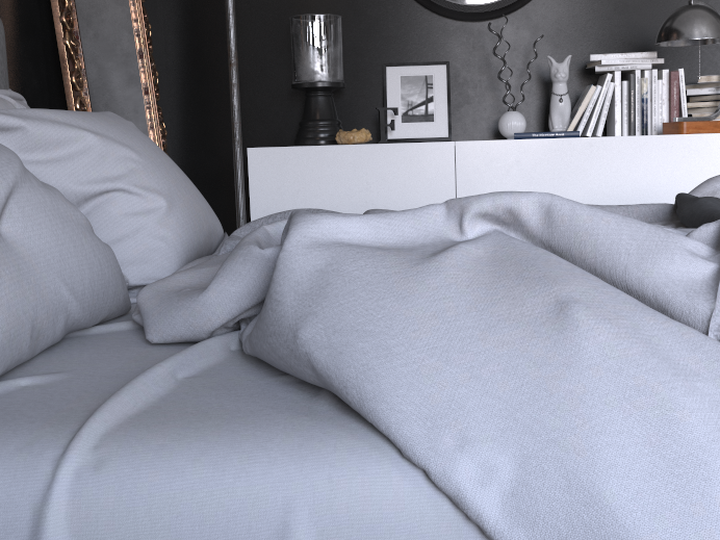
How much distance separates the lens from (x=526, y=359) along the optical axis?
39.6 inches

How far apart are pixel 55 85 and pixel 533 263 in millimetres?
2677

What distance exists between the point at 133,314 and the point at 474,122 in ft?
10.9

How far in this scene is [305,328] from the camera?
1.11 metres

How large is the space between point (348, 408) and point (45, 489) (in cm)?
34

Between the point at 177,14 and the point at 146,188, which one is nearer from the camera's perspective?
the point at 146,188

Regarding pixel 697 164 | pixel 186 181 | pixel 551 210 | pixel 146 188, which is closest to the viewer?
pixel 551 210

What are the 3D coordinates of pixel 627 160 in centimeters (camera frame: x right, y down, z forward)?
(118, -48, 400)

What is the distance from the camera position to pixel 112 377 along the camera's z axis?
1.30m

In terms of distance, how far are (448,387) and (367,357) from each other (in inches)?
4.0

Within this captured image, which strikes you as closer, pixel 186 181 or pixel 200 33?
pixel 186 181

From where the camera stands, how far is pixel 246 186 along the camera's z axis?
4.82 meters

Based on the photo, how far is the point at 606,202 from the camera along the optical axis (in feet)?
13.2

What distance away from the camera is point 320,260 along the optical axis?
1197 mm

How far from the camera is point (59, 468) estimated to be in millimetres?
1003

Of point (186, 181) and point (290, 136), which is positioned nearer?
point (186, 181)

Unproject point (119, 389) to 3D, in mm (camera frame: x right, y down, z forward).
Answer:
(-292, 145, 1144)

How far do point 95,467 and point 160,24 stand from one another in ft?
13.2

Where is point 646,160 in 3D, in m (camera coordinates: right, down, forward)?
(1.26, -0.48, 3.99)

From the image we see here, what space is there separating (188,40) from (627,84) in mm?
2207

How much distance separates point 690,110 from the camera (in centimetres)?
439

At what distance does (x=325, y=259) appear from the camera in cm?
120

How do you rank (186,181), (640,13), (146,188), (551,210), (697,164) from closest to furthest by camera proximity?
(551,210) → (146,188) → (186,181) → (697,164) → (640,13)
